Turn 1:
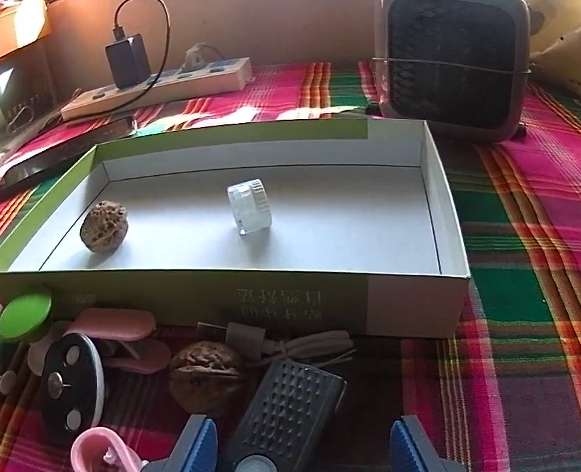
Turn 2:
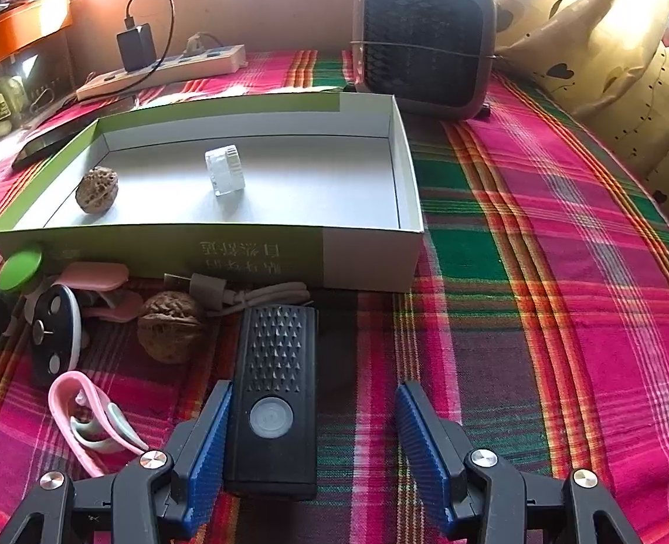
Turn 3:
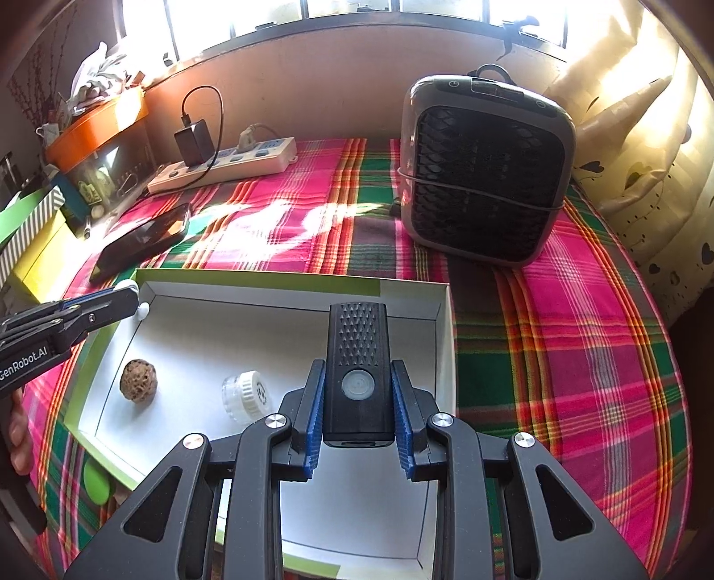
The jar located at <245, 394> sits 12.1 cm from the camera.
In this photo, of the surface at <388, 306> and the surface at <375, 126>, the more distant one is the surface at <375, 126>.
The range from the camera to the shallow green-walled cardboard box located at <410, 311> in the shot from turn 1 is 15.1 cm.
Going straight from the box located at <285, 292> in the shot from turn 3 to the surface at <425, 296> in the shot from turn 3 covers 8.5 cm.
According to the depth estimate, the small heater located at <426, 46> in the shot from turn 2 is 24.0 cm from the camera.
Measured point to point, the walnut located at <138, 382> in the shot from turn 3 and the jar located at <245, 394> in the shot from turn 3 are 8.5 cm apart.
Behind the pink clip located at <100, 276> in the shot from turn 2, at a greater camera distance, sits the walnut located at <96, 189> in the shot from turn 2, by 5.2 cm.
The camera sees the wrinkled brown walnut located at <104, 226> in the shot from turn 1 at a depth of 22.1 cm.
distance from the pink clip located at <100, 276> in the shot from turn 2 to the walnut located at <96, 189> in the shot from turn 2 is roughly 8.8 cm
